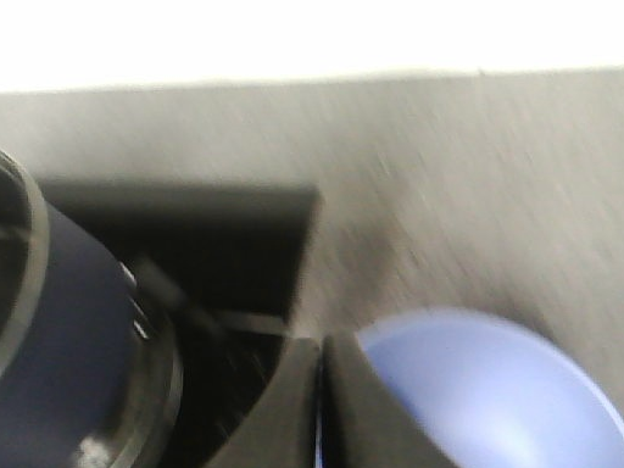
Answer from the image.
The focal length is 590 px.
I'd like the distance from the camera to the point at (106, 59). Answer: 541 mm
Measure the straight-line distance from the point at (354, 421) to the point at (106, 59). Answer: 530 mm
camera distance: the point at (354, 421) less than the point at (120, 57)? Answer: yep
Please report the distance between the lens and the point at (273, 73). Answer: 494 mm
